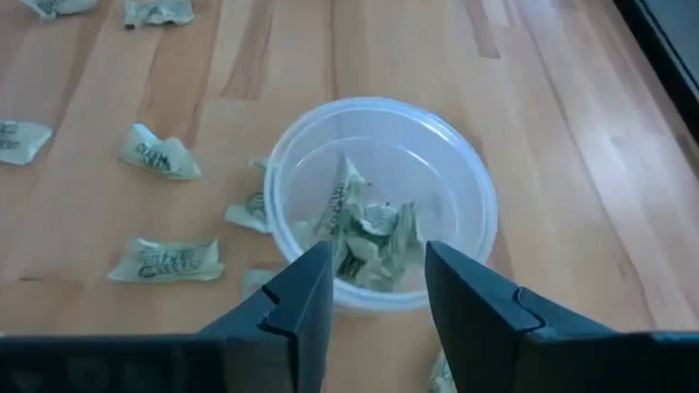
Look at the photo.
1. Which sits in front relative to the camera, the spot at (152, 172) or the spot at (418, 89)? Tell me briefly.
The closer one is the spot at (152, 172).
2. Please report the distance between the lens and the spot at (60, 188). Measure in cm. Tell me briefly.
Close to 22.8 centimetres.
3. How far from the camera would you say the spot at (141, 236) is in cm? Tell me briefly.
Roughly 22.2 centimetres.
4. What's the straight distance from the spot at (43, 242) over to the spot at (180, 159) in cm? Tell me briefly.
Close to 8.7 centimetres.
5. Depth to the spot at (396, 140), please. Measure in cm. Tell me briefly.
The spot at (396, 140) sits about 20.7 centimetres away.
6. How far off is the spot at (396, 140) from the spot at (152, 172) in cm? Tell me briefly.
The distance is about 15.8 centimetres.
